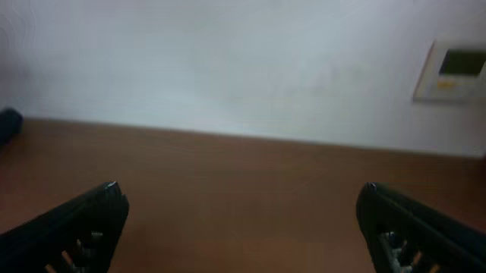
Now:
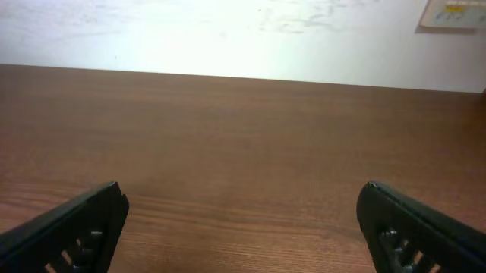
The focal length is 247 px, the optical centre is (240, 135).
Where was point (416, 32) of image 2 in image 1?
[411, 102]
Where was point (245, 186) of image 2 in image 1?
[254, 249]
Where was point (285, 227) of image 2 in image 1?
out of view
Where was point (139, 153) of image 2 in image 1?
[156, 210]
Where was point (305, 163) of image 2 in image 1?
[310, 226]
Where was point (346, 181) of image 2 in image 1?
[350, 247]
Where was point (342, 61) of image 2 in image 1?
[345, 125]
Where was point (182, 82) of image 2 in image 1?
[197, 138]
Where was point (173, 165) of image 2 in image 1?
[187, 224]
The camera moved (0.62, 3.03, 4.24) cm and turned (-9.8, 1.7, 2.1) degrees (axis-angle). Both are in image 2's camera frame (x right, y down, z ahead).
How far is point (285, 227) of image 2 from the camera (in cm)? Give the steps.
Match in image 1: out of view, so can't triangulate
Depth by eye ≈ 27.7 cm
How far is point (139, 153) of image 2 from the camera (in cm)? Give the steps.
Match in image 1: (156, 210)
Lens distortion: small
Without the rotation = (156, 210) rotated by (9.8, -1.7, -2.1) degrees = (153, 169)
Disparity in y = 169 − 153 = 16 px
Pixels from centre = 169 − 135 = 34 px
Depth = (focal length × move down − pixels from centre × move ahead) / disparity = (247 × 3.03 − 34 × 4.24) / 16 = (748.41 − 144.16) / 16 = 604.25 / 16 = 37.8 cm
